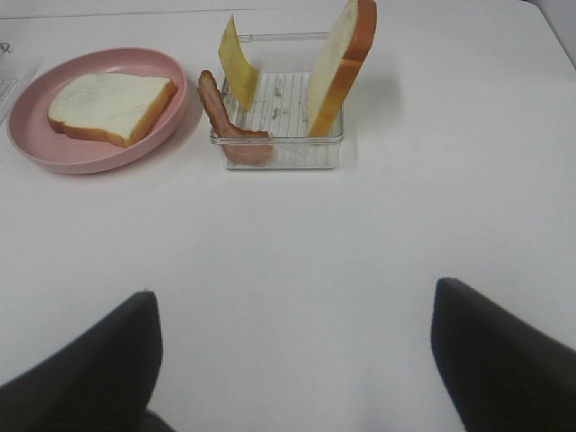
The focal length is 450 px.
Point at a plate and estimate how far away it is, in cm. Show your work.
Location: (60, 153)
Edge pixels: (12, 140), (187, 82)
Size in pixels = √((187 - 12)² + (140 - 82)²) = 184 px
Actual size ≈ 20.1 cm
Depth = focal length × actual size / size in pixels = 450 × 20.1 / 184 = 49.2 cm
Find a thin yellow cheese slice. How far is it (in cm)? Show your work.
Location: (240, 72)
Edge pixels: (223, 33), (253, 99)
Size in pixels = √((253 - 223)² + (99 - 33)²) = 72 px
Actual size ≈ 8.6 cm
Depth = focal length × actual size / size in pixels = 450 × 8.6 / 72 = 53.8 cm
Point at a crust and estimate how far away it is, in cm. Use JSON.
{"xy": [353, 58], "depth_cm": 41.5}
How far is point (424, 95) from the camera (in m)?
0.54
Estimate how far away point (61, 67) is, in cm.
57.6
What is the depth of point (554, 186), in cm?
43.8
